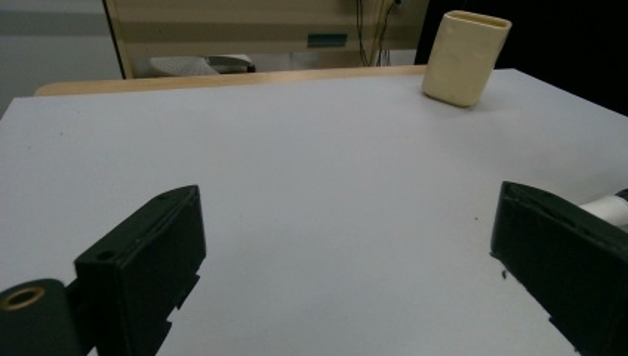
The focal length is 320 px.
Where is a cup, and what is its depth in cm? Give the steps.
Location: (471, 33)
Endpoints: (432, 46), (494, 67)
Size in pixels = sqrt((494 - 432)**2 + (67 - 46)**2) = 65 px
Actual size ~ 8.5 cm
Depth = focal length * actual size / size in pixels = 320 * 8.5 / 65 = 41.8 cm
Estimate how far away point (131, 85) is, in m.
0.43
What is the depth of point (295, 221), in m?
0.25
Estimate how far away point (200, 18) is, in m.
1.31
